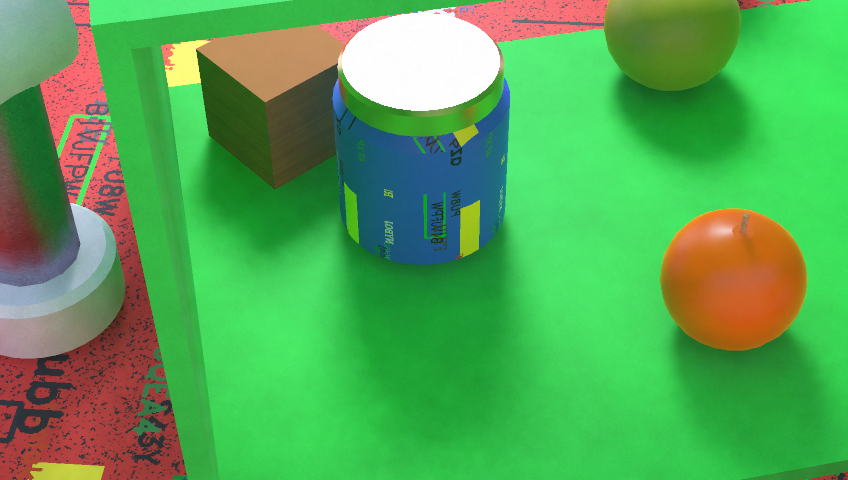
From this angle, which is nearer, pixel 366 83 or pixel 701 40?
pixel 366 83

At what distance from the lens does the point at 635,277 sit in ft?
2.19

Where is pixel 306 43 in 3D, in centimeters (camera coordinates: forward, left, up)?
(70.3, 5.9, 9.8)

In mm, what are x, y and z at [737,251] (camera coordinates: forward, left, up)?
(598, -133, -5)

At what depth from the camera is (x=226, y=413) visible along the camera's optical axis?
61.1 cm

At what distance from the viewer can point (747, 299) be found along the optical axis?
59.4 centimetres

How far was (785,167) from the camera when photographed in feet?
2.36

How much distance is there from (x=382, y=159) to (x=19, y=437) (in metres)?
0.20

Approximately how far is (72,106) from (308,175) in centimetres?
15.0

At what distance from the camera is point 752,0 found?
2.750 ft

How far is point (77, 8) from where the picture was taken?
83.8cm

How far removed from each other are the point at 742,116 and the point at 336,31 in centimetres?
23.8

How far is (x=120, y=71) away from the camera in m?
0.38

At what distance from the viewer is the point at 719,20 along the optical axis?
72.2 cm

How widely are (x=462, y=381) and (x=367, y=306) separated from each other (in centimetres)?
6.2

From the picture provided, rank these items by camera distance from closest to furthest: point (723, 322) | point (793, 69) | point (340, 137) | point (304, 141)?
point (723, 322)
point (340, 137)
point (304, 141)
point (793, 69)

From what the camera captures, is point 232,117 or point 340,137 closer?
point 340,137
